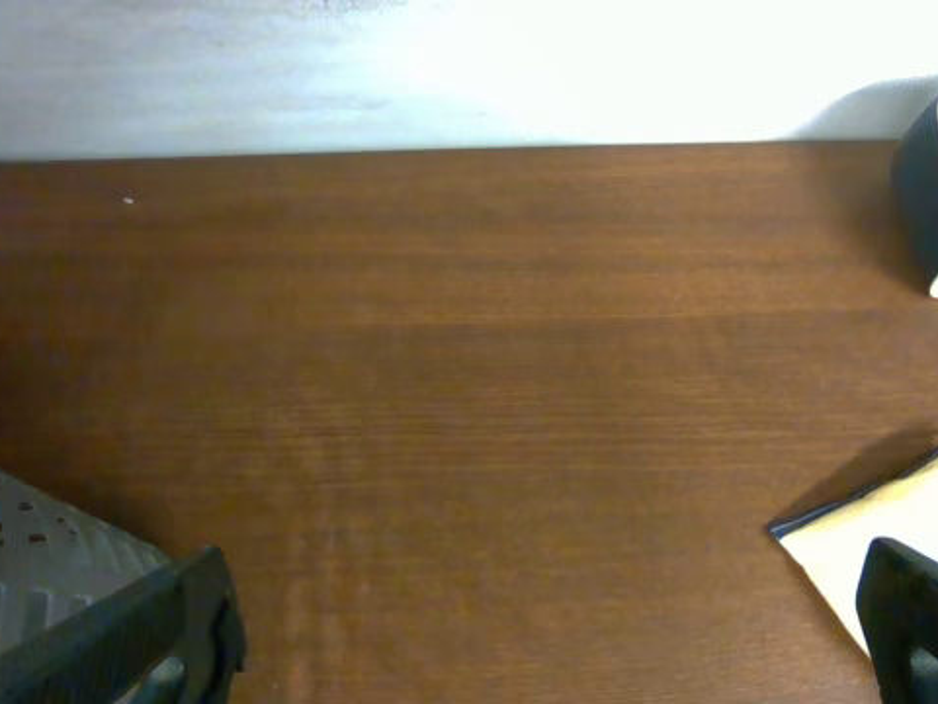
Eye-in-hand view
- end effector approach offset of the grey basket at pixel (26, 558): 93 millimetres
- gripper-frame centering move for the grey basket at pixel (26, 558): left by 182 millimetres / down by 87 millimetres
